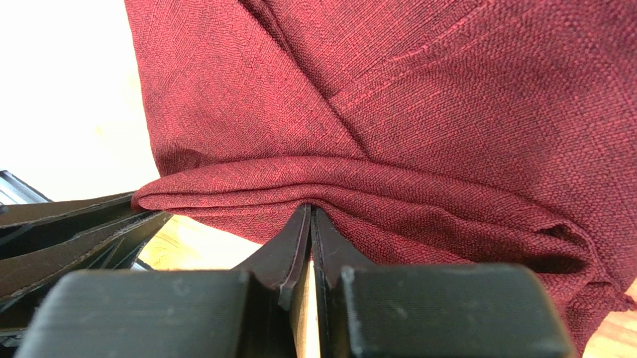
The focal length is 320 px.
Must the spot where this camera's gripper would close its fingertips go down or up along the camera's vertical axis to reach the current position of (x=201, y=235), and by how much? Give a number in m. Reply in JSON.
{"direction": "down", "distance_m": 0.024}

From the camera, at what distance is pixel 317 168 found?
136mm

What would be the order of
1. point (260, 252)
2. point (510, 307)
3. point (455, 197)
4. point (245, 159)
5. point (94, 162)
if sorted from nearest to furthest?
point (510, 307) → point (260, 252) → point (455, 197) → point (245, 159) → point (94, 162)

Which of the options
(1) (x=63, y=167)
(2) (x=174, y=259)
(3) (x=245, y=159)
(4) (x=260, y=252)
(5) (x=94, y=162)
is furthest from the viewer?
(1) (x=63, y=167)

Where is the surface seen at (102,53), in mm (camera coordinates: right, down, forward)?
(-152, -89, 227)

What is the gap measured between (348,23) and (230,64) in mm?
61

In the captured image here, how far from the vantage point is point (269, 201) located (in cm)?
15.0

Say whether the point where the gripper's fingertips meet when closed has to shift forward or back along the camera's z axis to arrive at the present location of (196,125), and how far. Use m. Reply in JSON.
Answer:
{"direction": "forward", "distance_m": 0.026}

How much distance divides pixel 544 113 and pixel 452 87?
0.093ft

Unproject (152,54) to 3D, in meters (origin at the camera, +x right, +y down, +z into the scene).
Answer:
(-0.090, -0.068, 0.176)

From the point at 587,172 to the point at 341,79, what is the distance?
86 mm

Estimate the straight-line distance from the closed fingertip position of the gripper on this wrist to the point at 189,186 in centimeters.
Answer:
7.1

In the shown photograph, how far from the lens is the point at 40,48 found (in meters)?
0.28

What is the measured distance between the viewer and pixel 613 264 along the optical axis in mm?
98

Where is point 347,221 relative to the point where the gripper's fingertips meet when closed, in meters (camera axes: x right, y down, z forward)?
(0.014, 0.001, -0.017)

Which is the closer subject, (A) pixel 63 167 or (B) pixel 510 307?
(B) pixel 510 307

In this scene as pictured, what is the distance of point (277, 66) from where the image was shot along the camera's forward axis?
0.14 m

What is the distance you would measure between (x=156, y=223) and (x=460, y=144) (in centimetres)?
18.0

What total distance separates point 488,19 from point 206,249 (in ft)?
0.68

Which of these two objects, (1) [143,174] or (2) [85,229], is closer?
(2) [85,229]

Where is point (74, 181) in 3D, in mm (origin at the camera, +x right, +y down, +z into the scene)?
(-247, 4, 327)

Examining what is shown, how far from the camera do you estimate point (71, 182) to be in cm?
33.3

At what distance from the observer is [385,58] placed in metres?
0.12

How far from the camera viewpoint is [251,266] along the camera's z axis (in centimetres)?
8.1

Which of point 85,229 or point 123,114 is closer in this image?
point 85,229

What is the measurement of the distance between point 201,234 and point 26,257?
9.6 centimetres

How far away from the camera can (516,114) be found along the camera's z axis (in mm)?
100
